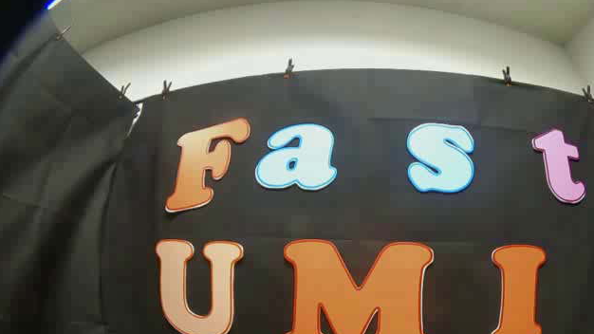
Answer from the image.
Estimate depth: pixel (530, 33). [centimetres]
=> Roughly 173.0 centimetres.
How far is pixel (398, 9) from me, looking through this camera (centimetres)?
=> Roughly 183.8 centimetres.
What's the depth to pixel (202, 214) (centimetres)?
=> Roughly 86.8 centimetres.
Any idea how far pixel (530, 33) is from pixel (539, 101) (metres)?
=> Roughly 1.658 metres.
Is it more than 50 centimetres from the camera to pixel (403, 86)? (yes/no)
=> Yes.
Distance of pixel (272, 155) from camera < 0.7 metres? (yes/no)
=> No.
